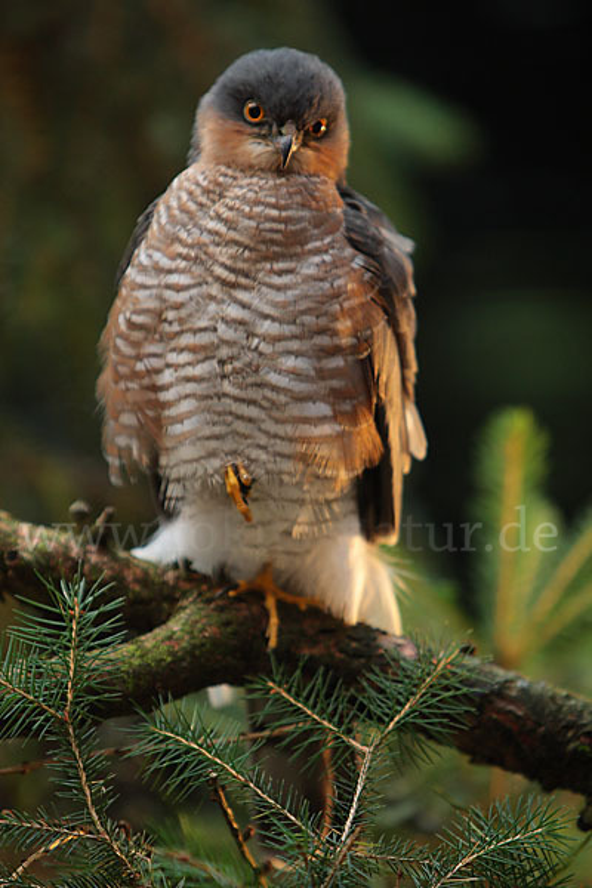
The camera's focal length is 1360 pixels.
Planning a pinch grasp: is the bird of prey narrower than the 6 centimeters finger gap? no
Give the depth of the bare twig seen at x=236, y=829 relative to the camera. A rough figure will do. 41 centimeters
